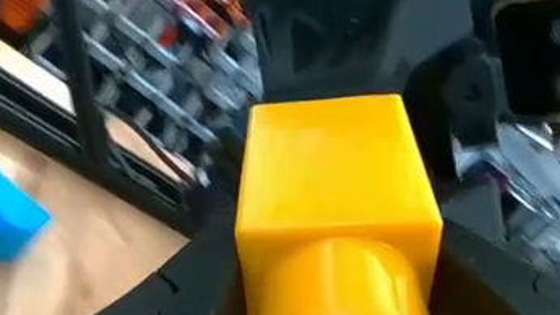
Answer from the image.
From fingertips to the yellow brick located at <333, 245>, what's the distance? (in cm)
3.2

